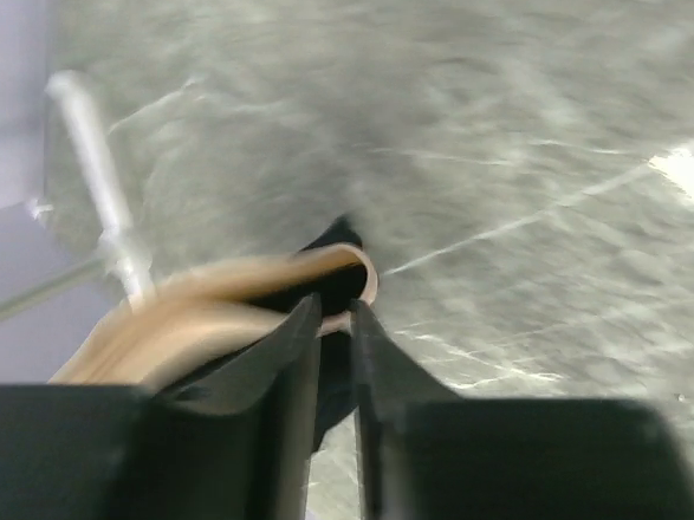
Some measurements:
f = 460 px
The actual distance between point 641,212 and point 440,177 is close to 0.115 m.
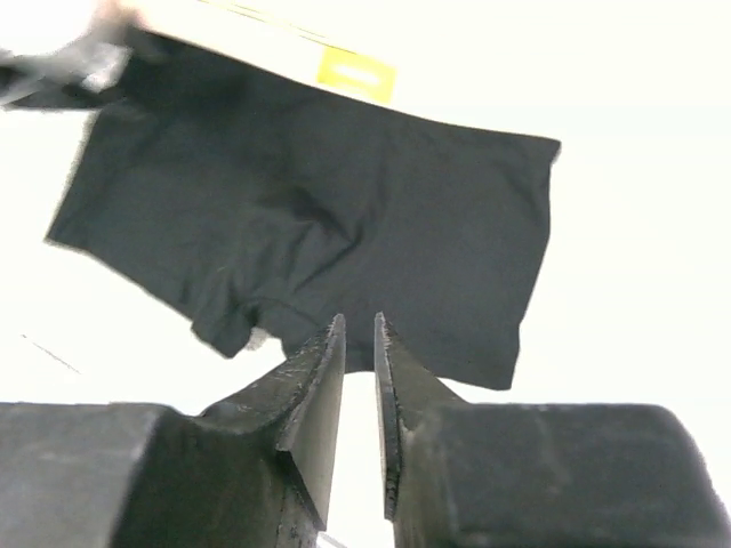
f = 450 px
The actual distance between point 409,383 and point 224,284 is close to 0.269 m.
